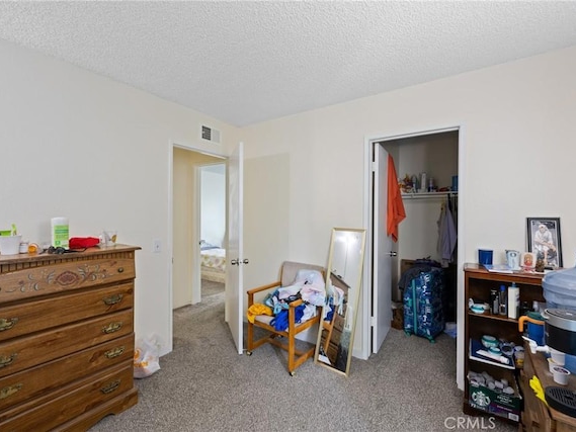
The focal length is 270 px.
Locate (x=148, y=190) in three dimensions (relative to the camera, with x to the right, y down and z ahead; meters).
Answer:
(-1.32, -0.24, 2.60)

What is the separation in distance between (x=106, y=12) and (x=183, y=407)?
2.56 metres

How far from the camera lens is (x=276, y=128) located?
10.4 feet

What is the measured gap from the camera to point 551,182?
1.79m

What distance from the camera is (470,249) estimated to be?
2.06 m

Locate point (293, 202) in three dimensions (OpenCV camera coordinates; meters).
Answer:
(0.06, -0.15, 3.04)

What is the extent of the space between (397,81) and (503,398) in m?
2.42

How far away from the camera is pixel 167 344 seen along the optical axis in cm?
273

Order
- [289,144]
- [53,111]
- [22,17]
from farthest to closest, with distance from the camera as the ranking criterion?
[289,144], [53,111], [22,17]

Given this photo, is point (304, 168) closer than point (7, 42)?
No

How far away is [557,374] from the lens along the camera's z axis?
0.99 meters

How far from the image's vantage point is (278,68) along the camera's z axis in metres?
2.07

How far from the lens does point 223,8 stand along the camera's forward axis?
1.47m

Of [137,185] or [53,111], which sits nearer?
[53,111]

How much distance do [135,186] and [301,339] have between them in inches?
90.9

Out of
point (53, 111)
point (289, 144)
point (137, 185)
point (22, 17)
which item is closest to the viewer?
point (22, 17)

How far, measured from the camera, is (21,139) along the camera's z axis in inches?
74.7

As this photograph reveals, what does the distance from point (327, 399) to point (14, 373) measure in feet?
6.32

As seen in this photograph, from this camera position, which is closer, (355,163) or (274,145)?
(355,163)

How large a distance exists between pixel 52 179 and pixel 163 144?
0.95 meters

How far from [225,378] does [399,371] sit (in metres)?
1.51

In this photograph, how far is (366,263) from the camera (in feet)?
8.45

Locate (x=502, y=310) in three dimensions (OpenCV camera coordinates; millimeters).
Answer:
(1510, 660, 1842)
